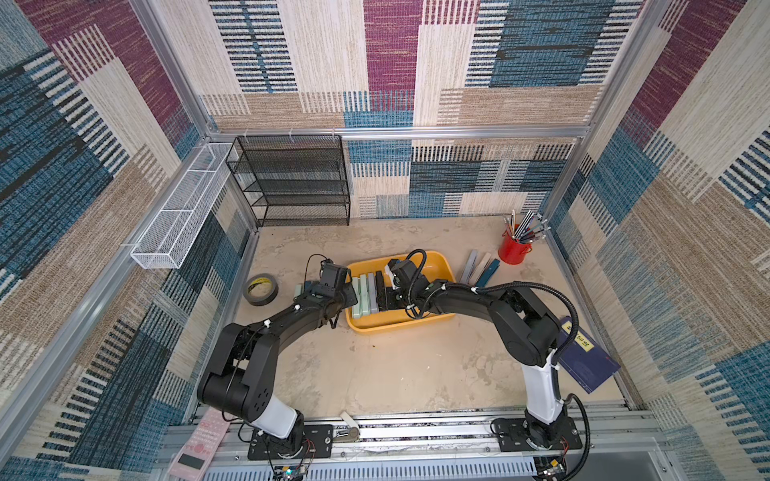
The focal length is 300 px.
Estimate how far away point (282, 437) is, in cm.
62.2
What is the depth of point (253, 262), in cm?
111.6
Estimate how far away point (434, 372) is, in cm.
86.0
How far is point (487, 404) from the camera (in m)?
0.81
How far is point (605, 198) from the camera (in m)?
0.92
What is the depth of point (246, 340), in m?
0.50
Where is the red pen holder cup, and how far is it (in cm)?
(511, 251), 105.1 cm
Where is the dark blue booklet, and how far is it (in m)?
(590, 361), 0.863 m
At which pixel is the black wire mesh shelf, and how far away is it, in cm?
(284, 180), 111.9 cm
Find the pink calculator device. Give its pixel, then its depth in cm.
(198, 451), 72.7 cm
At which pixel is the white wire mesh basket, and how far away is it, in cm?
(167, 241), 71.7 cm
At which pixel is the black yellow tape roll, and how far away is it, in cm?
(260, 290), 103.0 cm
